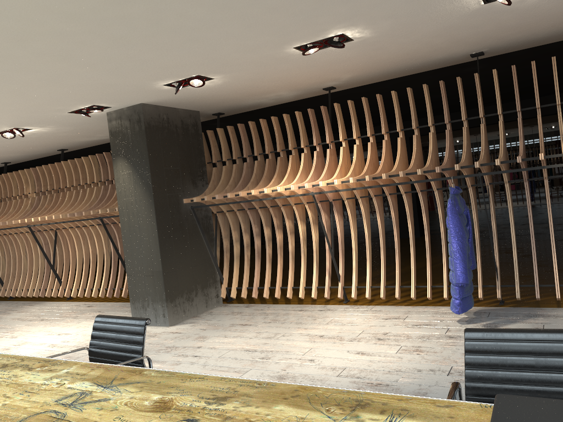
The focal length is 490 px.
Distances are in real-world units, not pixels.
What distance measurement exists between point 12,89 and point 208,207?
9.67 feet

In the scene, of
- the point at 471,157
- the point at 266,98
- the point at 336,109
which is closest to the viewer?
the point at 471,157

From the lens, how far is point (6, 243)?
32.4 feet

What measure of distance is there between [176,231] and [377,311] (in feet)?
8.89

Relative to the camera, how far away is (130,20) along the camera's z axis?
3358 millimetres

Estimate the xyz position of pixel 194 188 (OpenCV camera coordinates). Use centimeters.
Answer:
(-119, -19, 669)

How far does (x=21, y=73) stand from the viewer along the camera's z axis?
14.0 feet

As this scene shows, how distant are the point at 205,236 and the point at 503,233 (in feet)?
24.2

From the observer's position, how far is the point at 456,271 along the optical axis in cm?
455

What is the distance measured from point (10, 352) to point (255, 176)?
3651 millimetres

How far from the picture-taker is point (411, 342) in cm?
440

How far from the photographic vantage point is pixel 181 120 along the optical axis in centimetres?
658

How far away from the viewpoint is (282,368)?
412 cm

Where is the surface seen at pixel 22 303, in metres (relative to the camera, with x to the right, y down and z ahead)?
(-4.87, 1.89, 9.17)

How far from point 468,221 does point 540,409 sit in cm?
409

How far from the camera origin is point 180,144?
6523 mm

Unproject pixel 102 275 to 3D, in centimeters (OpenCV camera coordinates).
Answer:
(-442, 180, 1203)

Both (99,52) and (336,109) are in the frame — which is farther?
(336,109)

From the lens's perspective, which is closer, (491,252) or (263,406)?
(263,406)

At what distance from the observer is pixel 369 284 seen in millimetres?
5924

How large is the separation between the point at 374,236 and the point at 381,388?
983 cm

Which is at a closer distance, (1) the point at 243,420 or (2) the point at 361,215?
(1) the point at 243,420

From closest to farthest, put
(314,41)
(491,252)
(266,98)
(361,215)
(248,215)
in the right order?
(314,41) → (266,98) → (248,215) → (491,252) → (361,215)
